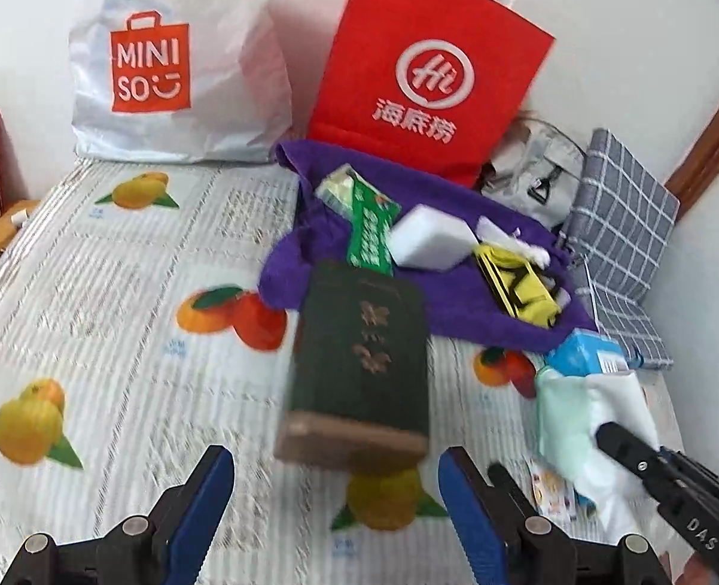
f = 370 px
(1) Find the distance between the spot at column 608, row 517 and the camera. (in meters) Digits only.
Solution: 0.170
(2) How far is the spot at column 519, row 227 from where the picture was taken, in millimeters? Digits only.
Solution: 464
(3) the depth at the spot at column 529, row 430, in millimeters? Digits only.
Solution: 288
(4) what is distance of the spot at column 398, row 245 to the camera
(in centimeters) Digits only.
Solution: 31.5
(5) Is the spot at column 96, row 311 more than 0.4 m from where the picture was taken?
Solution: Nope
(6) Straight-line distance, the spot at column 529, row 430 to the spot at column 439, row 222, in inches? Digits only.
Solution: 7.8
